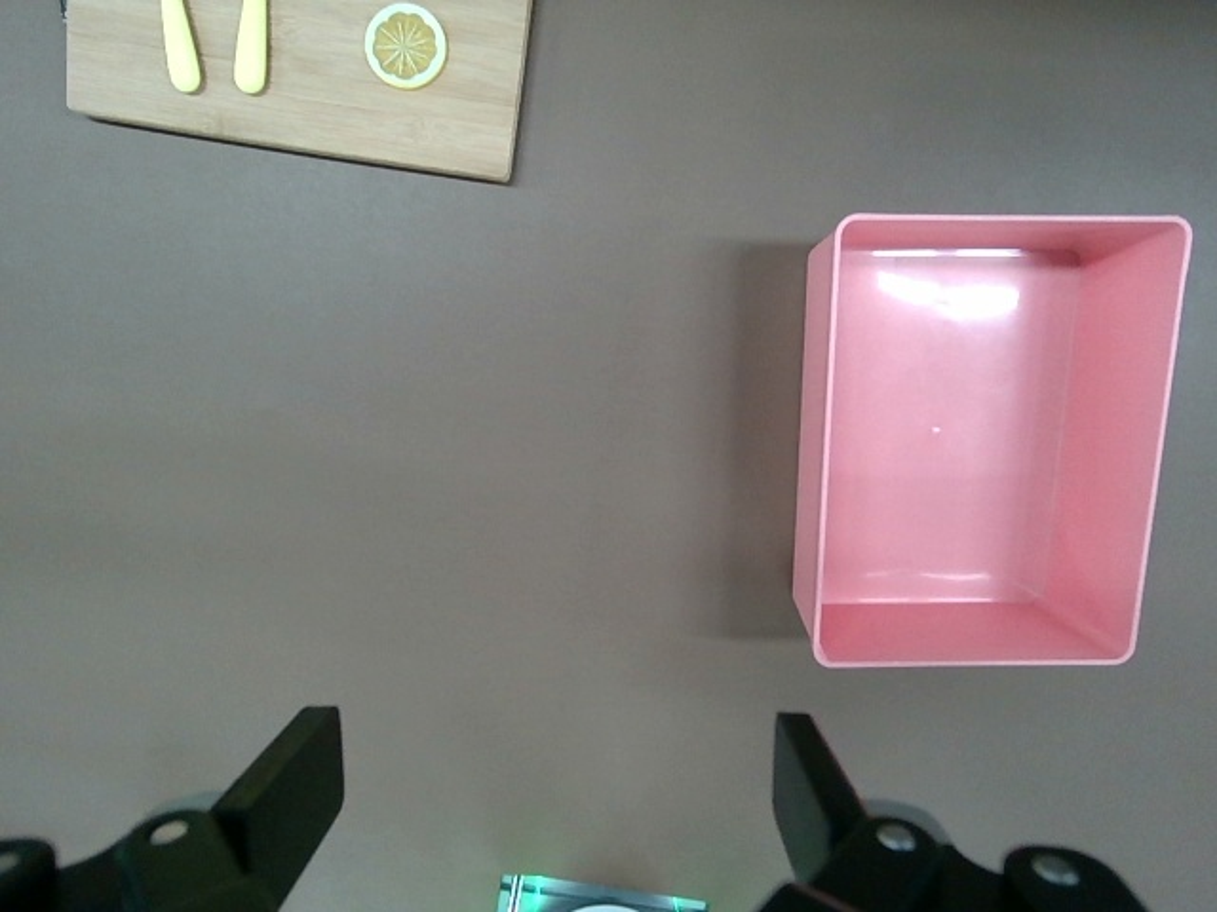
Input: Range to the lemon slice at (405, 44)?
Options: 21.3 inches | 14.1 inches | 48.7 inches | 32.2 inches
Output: 21.3 inches
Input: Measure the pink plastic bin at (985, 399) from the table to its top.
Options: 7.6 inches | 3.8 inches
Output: 3.8 inches
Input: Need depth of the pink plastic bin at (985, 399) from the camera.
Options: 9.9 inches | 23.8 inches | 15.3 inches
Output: 23.8 inches
